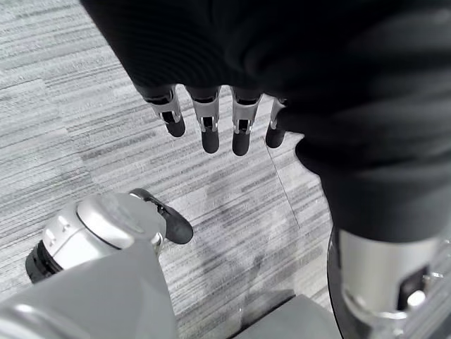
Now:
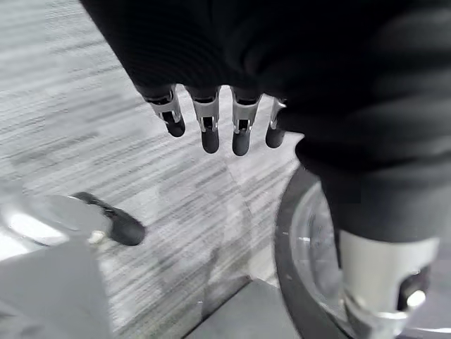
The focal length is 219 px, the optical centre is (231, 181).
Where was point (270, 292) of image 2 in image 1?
[314, 311]
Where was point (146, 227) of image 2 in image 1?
[193, 227]
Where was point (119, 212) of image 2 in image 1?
[170, 211]
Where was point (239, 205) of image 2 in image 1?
[286, 213]
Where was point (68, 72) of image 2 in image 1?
hidden
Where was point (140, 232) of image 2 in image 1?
[188, 231]
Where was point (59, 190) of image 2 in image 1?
[121, 185]
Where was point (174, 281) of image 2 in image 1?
[216, 284]
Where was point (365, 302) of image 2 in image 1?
on the gripper
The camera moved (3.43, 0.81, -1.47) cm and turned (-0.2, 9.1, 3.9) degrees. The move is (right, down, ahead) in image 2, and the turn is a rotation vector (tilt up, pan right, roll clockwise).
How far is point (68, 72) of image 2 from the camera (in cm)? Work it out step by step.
In image 1: hidden, so can't triangulate
Depth by eye ~ 45.3 cm
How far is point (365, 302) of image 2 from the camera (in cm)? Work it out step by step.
In image 1: it moves with the camera, so can't triangulate
Depth by eye ~ 7.6 cm
